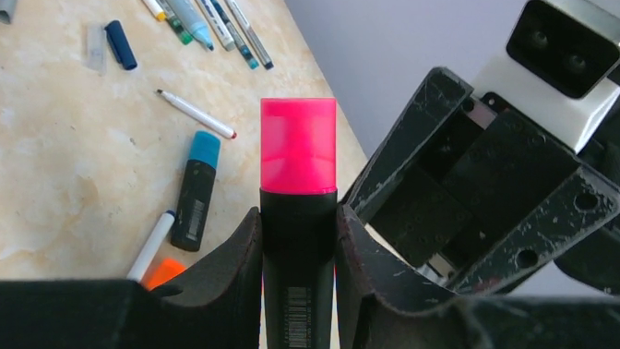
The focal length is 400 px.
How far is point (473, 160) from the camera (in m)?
0.19
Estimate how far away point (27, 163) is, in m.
0.24
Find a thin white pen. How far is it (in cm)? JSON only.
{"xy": [223, 130], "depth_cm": 38.8}
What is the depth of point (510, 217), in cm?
18.7
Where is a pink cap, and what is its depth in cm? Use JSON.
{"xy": [297, 119], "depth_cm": 13.2}
